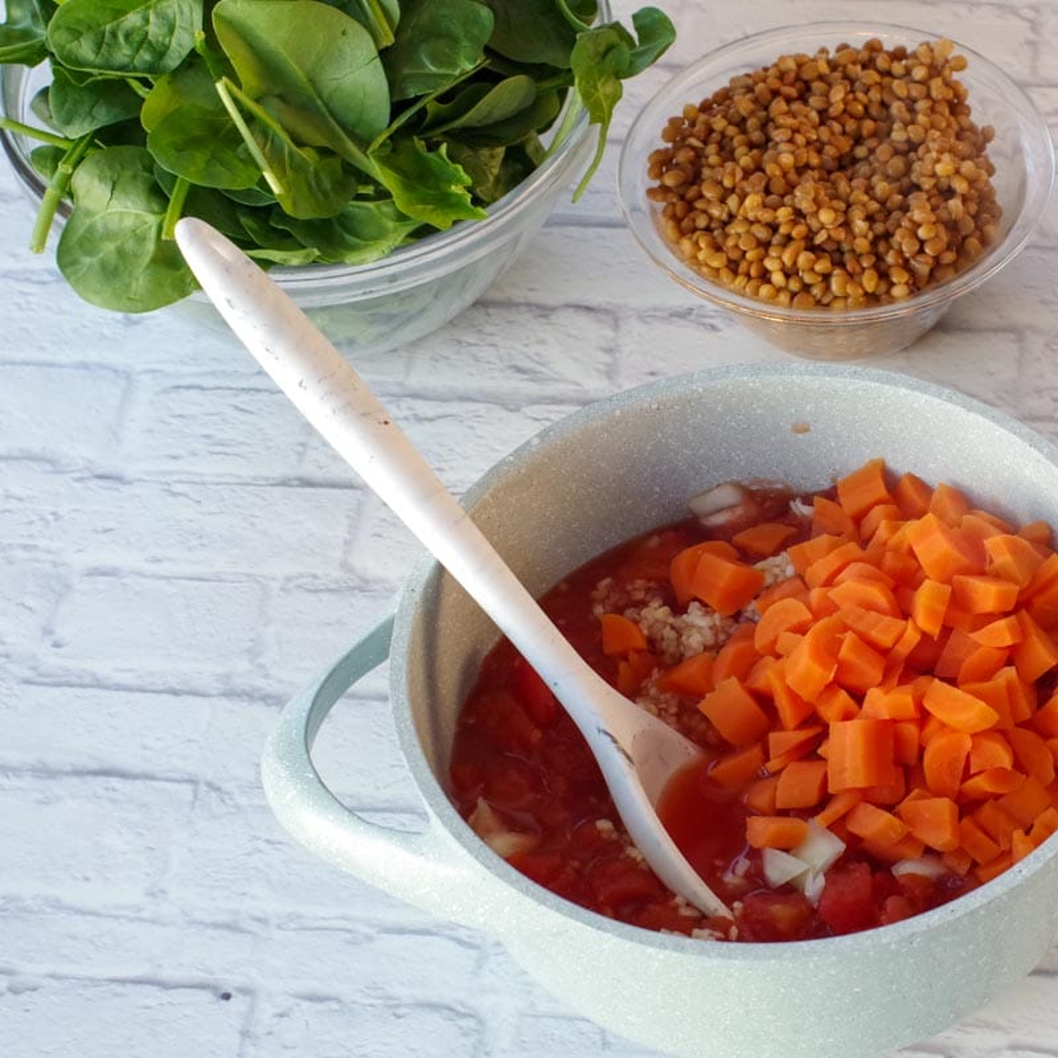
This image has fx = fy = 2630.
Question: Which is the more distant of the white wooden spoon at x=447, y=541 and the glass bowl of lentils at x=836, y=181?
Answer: The glass bowl of lentils

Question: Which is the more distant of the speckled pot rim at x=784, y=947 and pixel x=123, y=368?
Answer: Pixel x=123, y=368

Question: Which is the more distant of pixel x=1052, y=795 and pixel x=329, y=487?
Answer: Pixel x=329, y=487

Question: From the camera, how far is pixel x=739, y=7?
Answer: 40.1 inches

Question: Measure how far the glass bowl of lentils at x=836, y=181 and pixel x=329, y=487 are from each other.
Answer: 8.0 inches

